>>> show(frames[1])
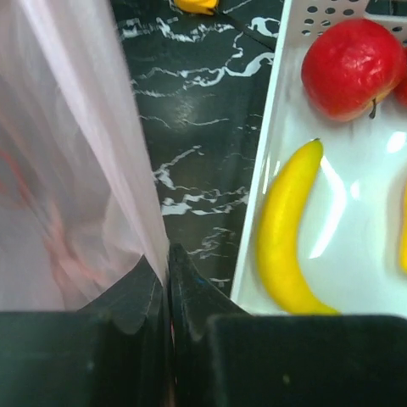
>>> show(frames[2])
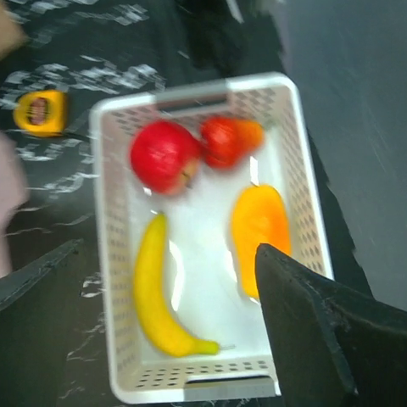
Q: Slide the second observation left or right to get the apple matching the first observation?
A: right
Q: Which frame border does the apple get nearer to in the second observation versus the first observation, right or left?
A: left
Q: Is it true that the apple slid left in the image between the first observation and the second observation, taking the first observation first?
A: yes
